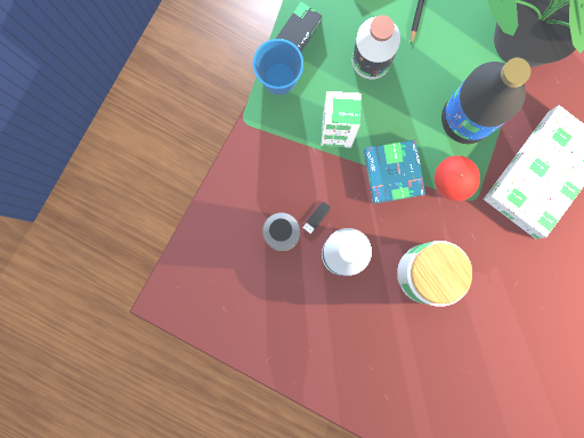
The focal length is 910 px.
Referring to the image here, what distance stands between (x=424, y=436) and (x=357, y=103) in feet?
1.597

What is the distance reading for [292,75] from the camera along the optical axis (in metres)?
1.293

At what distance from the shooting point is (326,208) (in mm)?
1277

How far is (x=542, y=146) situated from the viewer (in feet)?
4.038

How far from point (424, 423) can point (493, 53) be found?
0.539m

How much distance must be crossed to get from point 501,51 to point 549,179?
194mm

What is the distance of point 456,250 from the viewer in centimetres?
113.3

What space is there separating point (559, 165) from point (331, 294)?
14.32 inches

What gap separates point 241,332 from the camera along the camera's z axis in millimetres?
1276

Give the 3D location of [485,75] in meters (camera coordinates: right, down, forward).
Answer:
(0.231, -0.171, 1.071)

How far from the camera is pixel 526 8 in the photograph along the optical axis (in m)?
1.190

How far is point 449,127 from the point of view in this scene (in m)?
1.250

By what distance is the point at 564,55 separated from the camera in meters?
1.185

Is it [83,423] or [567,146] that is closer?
[567,146]

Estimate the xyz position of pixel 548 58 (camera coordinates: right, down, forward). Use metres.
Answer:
(0.340, -0.213, 1.185)
